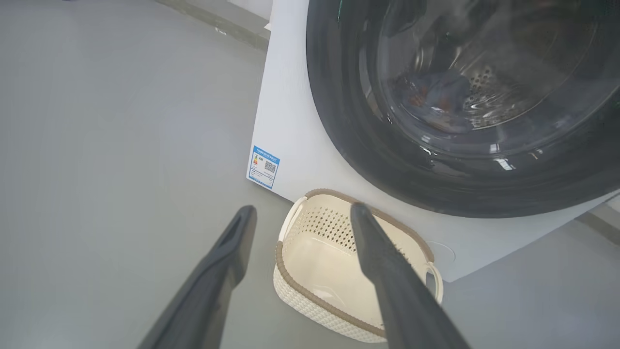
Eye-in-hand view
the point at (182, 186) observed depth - 475 mm
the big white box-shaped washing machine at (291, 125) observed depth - 427 mm
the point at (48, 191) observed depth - 374 mm
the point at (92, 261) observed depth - 340 mm
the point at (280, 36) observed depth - 330 mm
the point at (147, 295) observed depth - 339 mm
